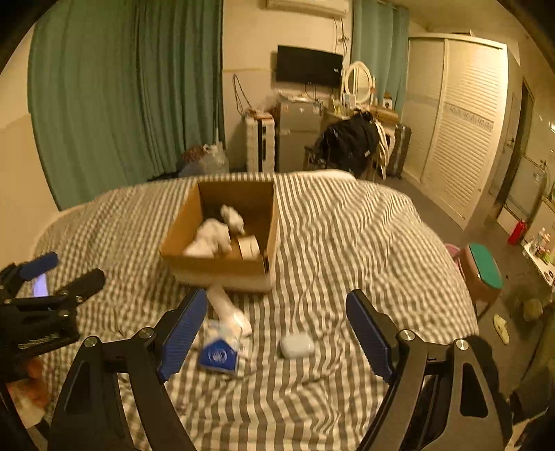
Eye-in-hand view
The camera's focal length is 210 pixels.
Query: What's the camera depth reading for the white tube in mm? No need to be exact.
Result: Around 326 millimetres.
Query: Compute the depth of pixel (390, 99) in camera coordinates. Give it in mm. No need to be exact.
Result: Around 2034 millimetres.
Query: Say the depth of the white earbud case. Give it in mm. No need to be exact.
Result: Around 283 millimetres.
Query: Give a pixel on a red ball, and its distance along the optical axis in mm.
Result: The camera can't see the red ball from here.
